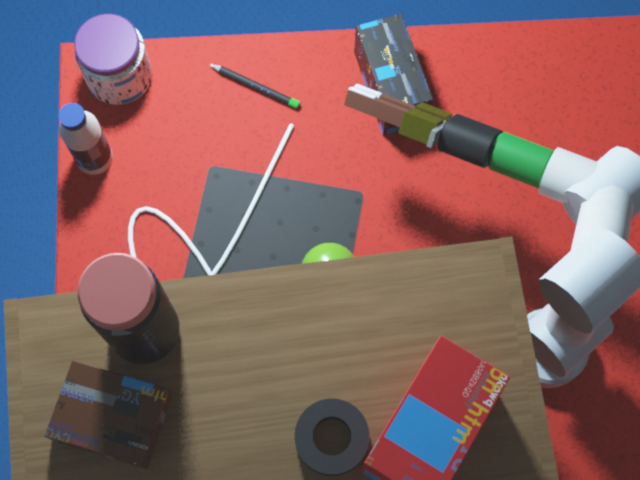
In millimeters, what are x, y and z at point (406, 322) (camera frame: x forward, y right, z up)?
(933, 75, -72)

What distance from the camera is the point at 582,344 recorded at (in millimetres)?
1156

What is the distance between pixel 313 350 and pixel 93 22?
60.7 cm

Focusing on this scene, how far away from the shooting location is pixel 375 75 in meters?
1.328

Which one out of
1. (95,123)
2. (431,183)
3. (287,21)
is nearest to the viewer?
(95,123)

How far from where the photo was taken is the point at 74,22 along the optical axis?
242.2 cm

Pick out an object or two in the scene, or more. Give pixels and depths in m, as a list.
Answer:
- jar [112,59]: 1.310 m

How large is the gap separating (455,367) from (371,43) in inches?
23.74

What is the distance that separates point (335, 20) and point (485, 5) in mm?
343

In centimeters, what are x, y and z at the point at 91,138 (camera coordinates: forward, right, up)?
(127.8, -27.3, 12.1)

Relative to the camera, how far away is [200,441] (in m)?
0.903

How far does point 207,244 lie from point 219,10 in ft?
3.989

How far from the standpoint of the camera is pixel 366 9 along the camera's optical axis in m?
2.432

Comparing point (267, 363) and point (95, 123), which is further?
point (95, 123)

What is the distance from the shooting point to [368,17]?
2.426m

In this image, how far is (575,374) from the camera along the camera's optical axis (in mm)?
1258

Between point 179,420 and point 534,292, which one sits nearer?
point 179,420

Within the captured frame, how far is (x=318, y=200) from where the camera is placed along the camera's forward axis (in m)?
1.356
